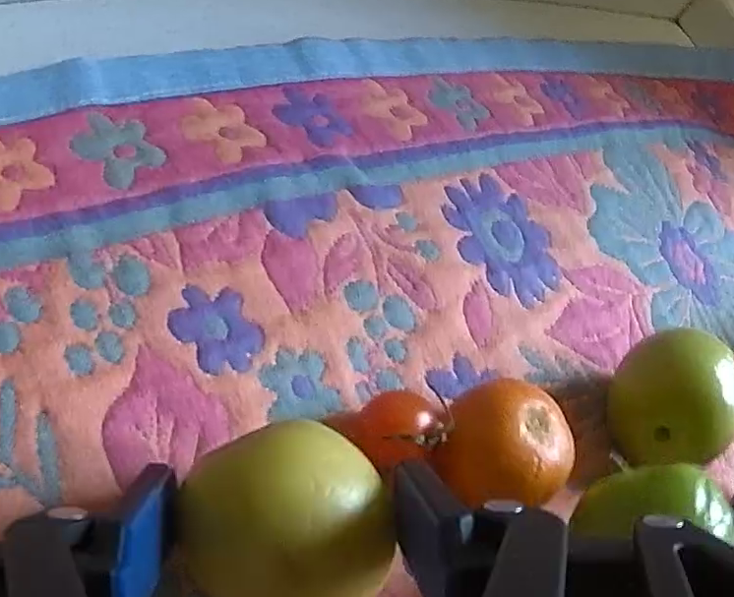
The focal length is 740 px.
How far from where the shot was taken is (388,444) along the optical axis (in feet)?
0.627

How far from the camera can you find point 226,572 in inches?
5.08

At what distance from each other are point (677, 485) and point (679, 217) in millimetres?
201

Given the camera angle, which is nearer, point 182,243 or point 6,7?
point 182,243

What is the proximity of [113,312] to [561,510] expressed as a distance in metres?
0.148

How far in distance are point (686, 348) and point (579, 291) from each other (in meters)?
0.062

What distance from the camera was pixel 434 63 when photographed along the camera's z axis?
316 mm

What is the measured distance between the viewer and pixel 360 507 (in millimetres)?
133

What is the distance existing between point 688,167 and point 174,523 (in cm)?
34.6

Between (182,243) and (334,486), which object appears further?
(182,243)

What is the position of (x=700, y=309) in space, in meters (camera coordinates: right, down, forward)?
(0.153, 0.005, 0.312)

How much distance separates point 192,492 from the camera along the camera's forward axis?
135 mm

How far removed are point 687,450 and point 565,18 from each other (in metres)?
0.290

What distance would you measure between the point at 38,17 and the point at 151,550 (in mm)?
208

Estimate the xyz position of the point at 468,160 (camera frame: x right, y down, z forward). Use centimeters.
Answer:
(4.2, -5.5, 29.1)

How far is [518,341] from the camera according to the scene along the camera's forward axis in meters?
0.250

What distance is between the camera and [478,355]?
0.783 feet

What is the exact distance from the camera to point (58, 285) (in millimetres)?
187

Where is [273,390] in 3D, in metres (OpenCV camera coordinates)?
(-0.026, 0.026, 0.200)

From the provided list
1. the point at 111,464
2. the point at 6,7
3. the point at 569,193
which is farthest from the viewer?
the point at 569,193

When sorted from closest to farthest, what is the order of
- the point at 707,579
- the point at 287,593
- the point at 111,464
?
1. the point at 707,579
2. the point at 287,593
3. the point at 111,464

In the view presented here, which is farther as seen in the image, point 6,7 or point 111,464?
point 6,7

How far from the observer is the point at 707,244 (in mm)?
345
